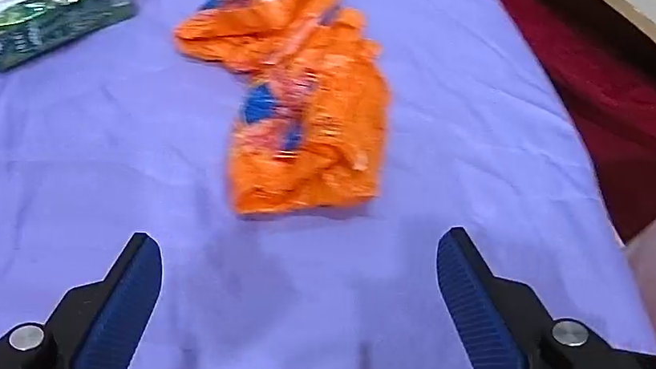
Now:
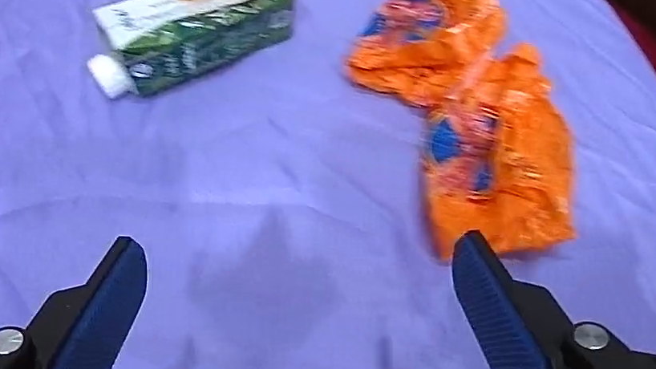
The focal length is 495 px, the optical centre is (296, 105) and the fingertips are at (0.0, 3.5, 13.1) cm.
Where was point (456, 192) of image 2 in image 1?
[262, 151]
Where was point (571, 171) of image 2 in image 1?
[385, 131]
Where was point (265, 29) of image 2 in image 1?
[107, 7]
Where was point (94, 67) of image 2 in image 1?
out of view
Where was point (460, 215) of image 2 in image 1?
[264, 172]
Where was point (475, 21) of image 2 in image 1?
out of view
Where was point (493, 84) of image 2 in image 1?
[317, 49]
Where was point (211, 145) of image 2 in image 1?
[49, 111]
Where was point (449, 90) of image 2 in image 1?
[267, 55]
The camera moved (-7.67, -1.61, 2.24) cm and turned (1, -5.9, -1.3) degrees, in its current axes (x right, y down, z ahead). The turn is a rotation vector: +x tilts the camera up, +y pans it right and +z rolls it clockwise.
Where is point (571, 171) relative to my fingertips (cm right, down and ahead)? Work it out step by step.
Match in image 1: (385, 131)
Lens distortion: too large to triangulate
Depth by eye ~ 24.5 cm
Right of the camera ~ 15.4 cm
Down from the camera ~ 3.7 cm
From the fingertips = (right, down, depth) - fingertips = (15.4, 3.7, 24.5) - (0.0, 3.5, 13.1) = (15.4, 0.2, 11.4) cm
Is that point where the fingertips would close? no
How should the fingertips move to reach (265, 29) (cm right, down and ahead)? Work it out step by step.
Match in image 1: (107, 7)
Lens distortion: too large to triangulate
Depth by eye ~ 31.5 cm
Right of the camera = (x - centre x) * depth / focal length = (265 - 296) * 31.5 / 495 = -2.0 cm
Down from the camera = (y - centre y) * depth / focal length = (29 - 105) * 31.5 / 495 = -4.8 cm
From the fingertips = (right, down, depth) - fingertips = (-2.0, -4.8, 31.5) - (0.0, 3.5, 13.1) = (-2.0, -8.3, 18.4) cm
Is that point where the fingertips would close? no
